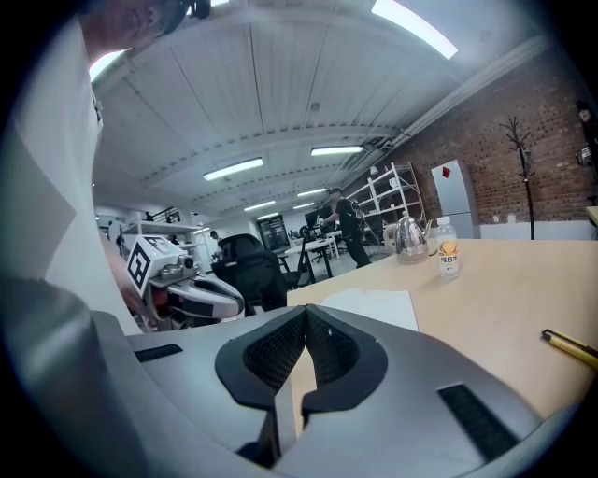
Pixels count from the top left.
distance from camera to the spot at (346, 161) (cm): 383
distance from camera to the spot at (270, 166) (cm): 328
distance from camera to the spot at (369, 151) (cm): 311
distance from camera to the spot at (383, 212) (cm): 352
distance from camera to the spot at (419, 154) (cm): 242
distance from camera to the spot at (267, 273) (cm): 81
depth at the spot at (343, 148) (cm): 266
